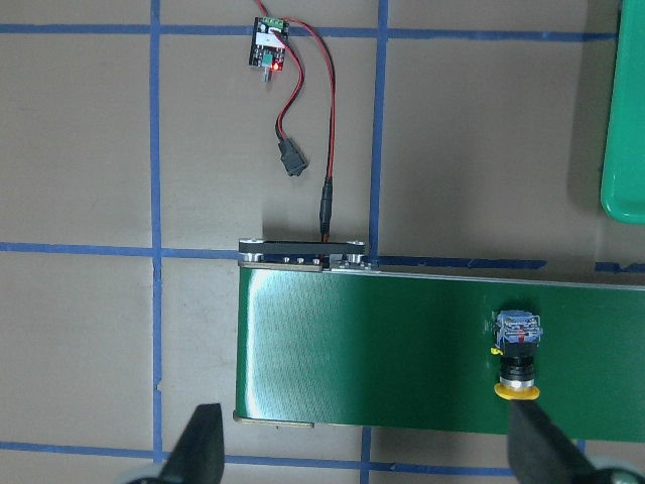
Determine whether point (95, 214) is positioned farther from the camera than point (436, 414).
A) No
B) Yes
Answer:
B)
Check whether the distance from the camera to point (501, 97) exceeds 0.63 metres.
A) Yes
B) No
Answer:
B)
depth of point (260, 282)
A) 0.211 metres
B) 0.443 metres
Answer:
B)
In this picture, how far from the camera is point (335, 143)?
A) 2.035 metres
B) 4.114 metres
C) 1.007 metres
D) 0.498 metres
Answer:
D)
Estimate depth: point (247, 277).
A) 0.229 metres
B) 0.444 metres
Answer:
B)
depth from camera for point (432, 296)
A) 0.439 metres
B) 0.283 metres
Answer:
A)
